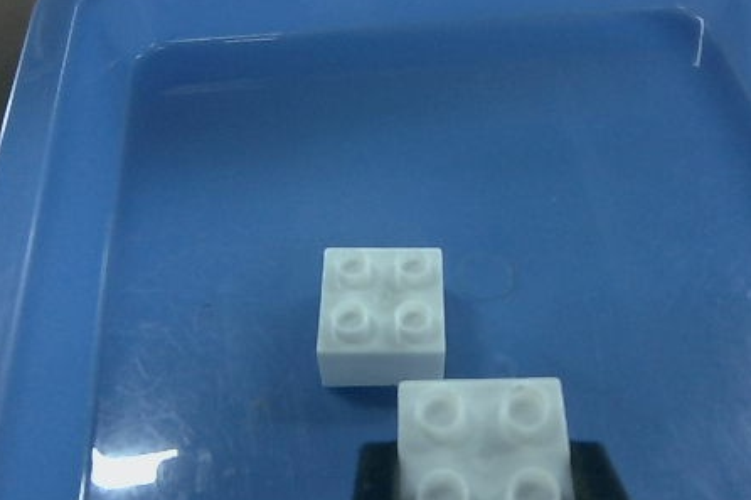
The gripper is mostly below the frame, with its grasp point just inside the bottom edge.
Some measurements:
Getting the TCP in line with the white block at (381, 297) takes 23 mm to the left and 30 mm up.
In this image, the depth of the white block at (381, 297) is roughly 202 mm.
